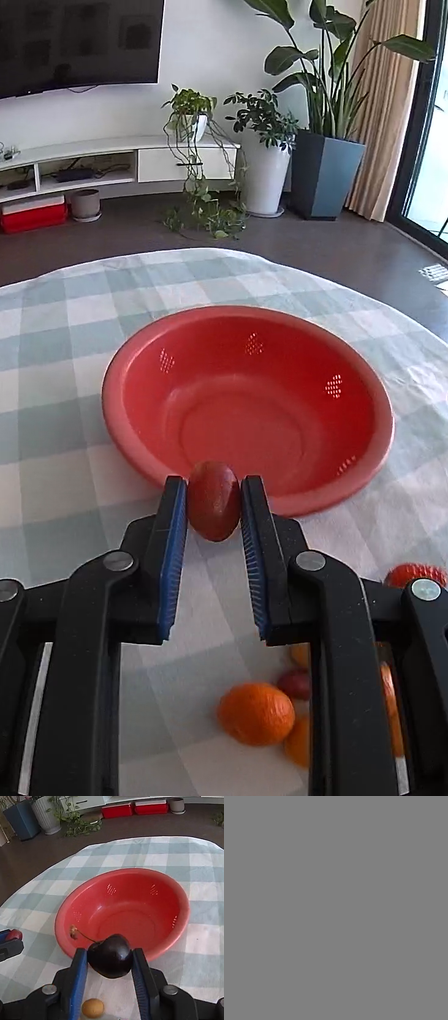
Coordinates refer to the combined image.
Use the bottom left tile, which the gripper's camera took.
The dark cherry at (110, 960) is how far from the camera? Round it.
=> ~11 centimeters
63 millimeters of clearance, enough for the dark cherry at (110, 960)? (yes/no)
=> yes
